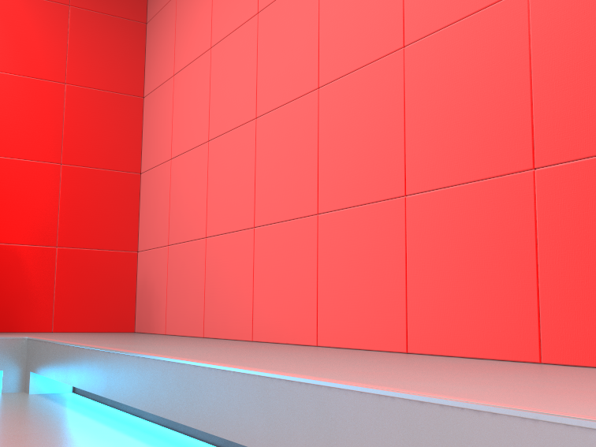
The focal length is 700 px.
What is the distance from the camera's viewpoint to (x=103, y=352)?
2221mm

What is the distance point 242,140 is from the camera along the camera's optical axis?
3.26 m

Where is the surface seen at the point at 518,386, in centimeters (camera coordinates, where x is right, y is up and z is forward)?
(36, -27, 116)

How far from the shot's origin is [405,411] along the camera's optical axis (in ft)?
3.33

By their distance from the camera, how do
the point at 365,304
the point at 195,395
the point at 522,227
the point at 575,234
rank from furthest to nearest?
the point at 365,304 > the point at 522,227 > the point at 575,234 > the point at 195,395

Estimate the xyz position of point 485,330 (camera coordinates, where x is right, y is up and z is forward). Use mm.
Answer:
(514, -295, 1940)

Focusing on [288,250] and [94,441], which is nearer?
[94,441]

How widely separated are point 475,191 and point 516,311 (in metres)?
0.36

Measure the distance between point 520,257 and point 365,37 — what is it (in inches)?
41.6

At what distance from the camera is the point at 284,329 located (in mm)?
2821

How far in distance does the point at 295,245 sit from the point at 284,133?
19.2 inches

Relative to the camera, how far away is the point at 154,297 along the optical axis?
404cm

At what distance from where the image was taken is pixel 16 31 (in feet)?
13.4

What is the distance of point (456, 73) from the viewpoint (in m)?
2.12

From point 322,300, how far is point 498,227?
0.86 metres

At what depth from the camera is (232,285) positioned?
10.6 ft

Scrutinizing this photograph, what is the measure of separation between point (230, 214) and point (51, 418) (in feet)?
4.21

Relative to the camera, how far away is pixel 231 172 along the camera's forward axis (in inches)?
131

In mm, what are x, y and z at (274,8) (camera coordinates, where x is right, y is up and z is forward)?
(-104, 953, 3101)

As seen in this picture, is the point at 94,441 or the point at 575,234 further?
the point at 94,441

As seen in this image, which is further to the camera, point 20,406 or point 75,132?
point 75,132

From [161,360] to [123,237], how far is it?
2.62 meters

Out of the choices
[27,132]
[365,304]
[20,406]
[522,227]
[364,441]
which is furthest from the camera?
[27,132]
